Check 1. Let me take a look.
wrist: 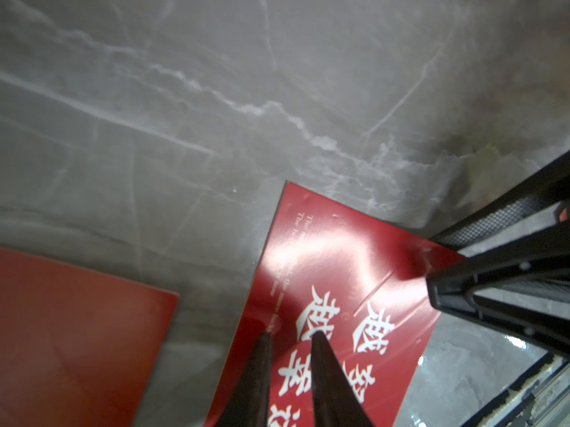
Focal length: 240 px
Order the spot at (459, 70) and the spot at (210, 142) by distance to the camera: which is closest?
the spot at (210, 142)
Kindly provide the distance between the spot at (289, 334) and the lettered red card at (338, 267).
3.3 cm
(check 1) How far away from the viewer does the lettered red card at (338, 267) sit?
10.4 cm
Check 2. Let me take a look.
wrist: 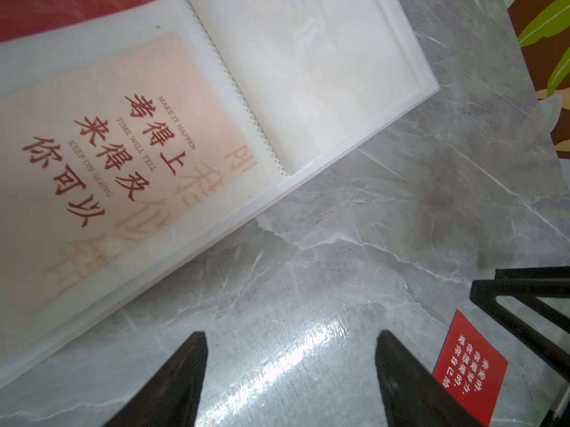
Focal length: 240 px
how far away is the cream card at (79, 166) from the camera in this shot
13.4 cm
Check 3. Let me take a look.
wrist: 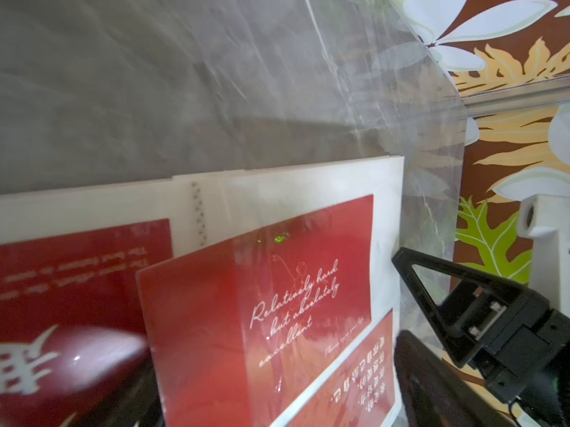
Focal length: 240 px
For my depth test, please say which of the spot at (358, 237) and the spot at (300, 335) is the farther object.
the spot at (358, 237)
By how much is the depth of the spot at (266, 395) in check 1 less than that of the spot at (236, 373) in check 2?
7.8 cm
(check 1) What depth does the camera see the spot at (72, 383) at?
7.7 cm
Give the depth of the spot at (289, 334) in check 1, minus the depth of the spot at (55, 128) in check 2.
-3.1 cm
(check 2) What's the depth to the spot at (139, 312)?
14.4 cm
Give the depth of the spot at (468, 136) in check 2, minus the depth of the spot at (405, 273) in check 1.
16.0 cm
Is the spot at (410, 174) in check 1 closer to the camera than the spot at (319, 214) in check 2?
yep
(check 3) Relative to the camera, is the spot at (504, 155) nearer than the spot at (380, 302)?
nope
